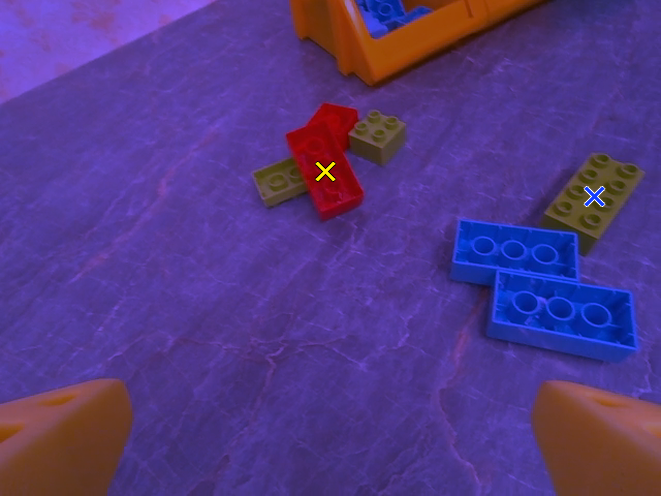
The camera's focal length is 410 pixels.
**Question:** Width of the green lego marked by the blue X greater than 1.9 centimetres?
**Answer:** Yes.

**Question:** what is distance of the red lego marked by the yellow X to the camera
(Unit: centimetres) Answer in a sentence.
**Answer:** It's about 28.3 centimetres away.

